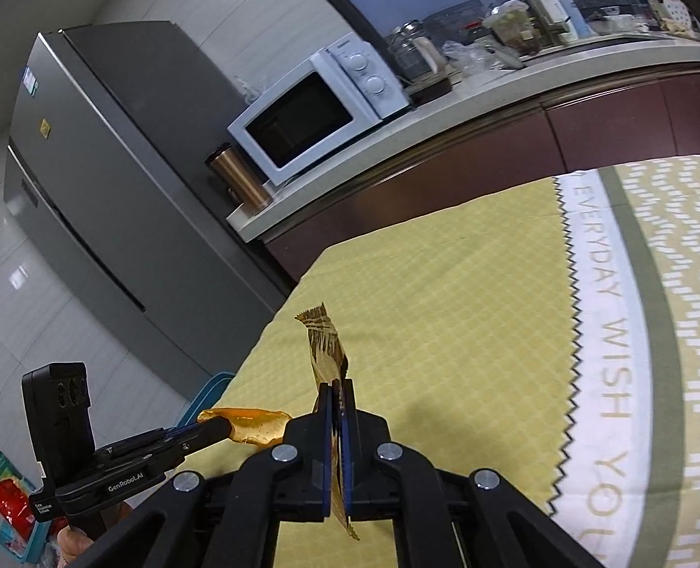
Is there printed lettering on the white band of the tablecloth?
Yes, there is.

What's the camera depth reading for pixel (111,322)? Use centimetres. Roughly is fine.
105

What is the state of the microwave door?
The microwave door is shut.

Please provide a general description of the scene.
The photo shows a kitchen, tilted to one side, with a table in the foreground covered by a patterned cloth. Black gripper jaws hold a shiny gold wrapper-like item, while a second black gripper at the left is beside another gold-coloured piece. Household appliances and a cluttered countertop are visible in the background.

